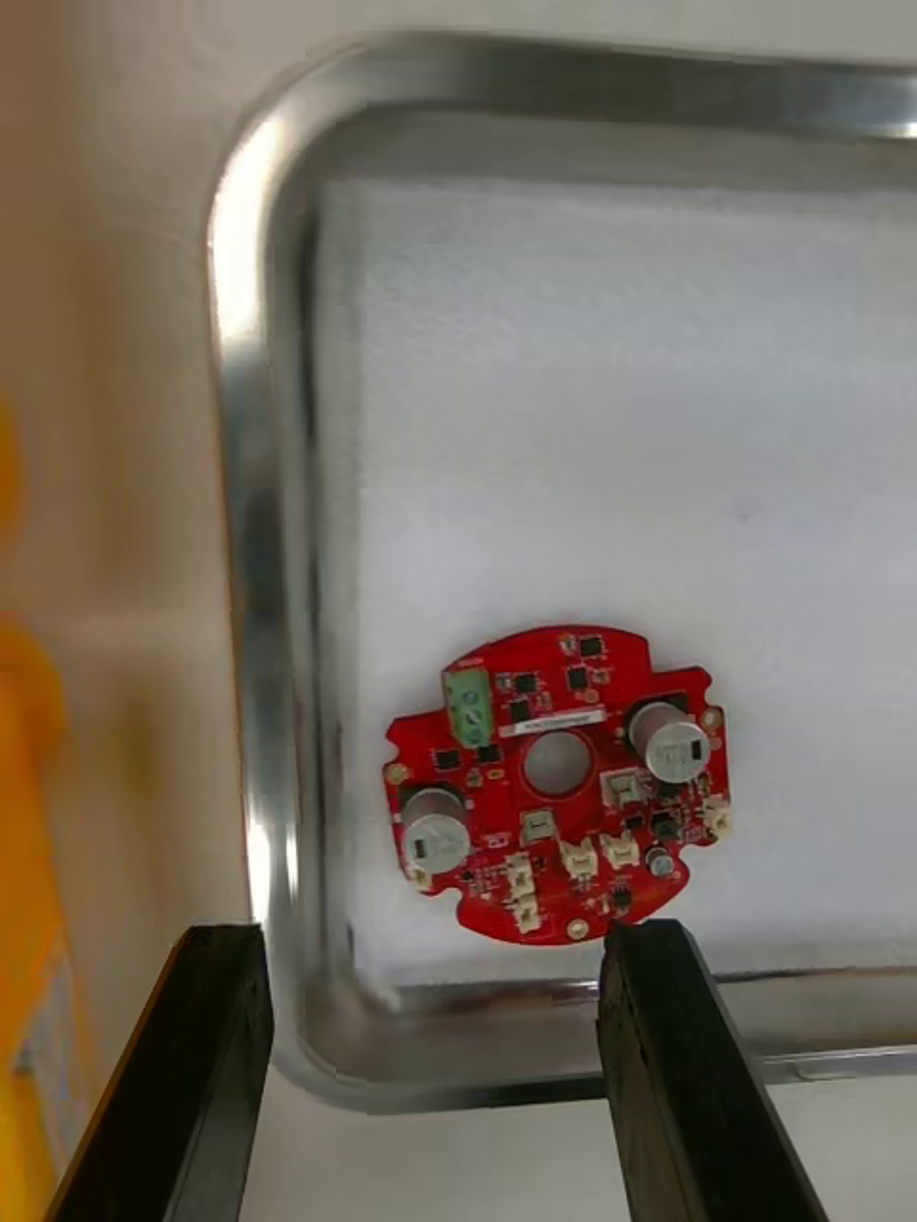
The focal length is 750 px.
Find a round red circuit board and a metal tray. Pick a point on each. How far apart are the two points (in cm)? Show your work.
Round red circuit board: pixel (554, 774), depth: about 19.8 cm
Metal tray: pixel (258, 575), depth: about 15.5 cm
Difference across the image: about 8.5 cm
Depth difference = 19.8 - 15.5 = 4.3 cm
Distance = sqrt(difference across the image^2 + depth difference^2) = sqrt(8.5^2 + 4.3^2) = 9.5 cm
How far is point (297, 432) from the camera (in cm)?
16.2
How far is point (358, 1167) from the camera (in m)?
0.257
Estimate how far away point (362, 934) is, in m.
0.217
